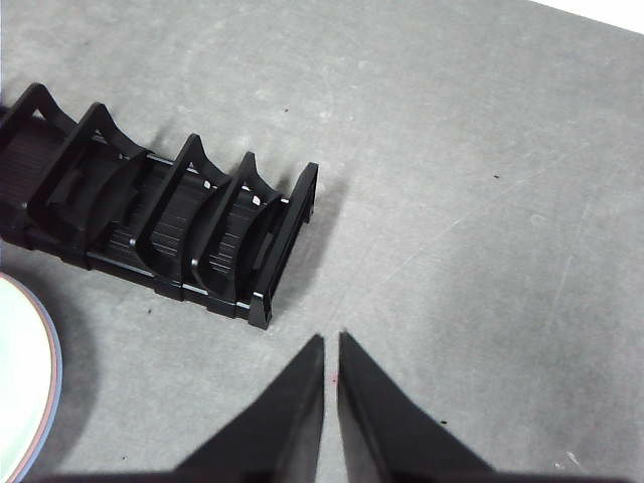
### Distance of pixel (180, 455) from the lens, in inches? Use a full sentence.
Pixel (180, 455) has a depth from the camera of 12.8 in.

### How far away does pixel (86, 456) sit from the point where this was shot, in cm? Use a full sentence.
Measured from the camera, pixel (86, 456) is 31.9 cm away.

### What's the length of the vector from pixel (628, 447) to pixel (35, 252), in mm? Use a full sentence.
Pixel (628, 447) and pixel (35, 252) are 507 mm apart.

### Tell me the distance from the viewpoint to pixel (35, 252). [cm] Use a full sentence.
Pixel (35, 252) has a depth from the camera of 37.9 cm.

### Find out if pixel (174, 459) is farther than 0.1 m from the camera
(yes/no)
Yes.

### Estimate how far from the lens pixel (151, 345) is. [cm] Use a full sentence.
From the viewpoint of this photo, pixel (151, 345) is 35.7 cm away.

